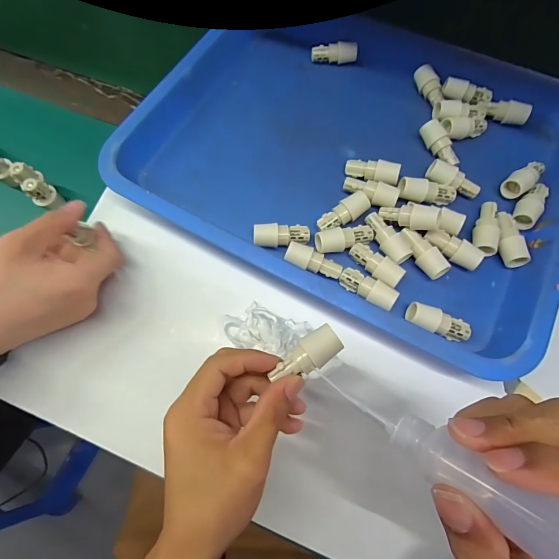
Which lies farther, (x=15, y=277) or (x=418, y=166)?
(x=418, y=166)

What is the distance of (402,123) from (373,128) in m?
0.032

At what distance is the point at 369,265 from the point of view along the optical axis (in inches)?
12.34

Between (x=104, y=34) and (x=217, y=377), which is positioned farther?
(x=104, y=34)

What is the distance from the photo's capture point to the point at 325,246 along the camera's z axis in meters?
0.315

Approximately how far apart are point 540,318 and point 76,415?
41.1 cm

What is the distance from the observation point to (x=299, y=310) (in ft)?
1.086

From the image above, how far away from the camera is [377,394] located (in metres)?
0.308

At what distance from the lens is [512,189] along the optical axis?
34.7 cm

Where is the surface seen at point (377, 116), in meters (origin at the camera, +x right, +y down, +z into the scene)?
(0.111, -0.186, 0.386)

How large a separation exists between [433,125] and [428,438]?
318mm

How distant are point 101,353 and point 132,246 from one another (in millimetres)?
109

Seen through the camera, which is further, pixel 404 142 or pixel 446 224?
pixel 404 142

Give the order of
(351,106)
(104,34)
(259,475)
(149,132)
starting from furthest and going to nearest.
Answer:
(104,34), (351,106), (149,132), (259,475)

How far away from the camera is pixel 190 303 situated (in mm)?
347

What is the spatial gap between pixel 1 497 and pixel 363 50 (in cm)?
113.9

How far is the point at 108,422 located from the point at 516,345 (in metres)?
0.359

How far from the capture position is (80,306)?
11.85 inches

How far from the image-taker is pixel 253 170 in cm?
38.0

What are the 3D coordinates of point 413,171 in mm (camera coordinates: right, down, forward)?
(142, -114, 358)

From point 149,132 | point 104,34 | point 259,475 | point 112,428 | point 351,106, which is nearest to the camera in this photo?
point 259,475

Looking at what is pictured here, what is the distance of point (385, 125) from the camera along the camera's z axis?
0.381 m

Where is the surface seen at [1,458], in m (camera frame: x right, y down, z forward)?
(-0.432, 0.279, 0.527)
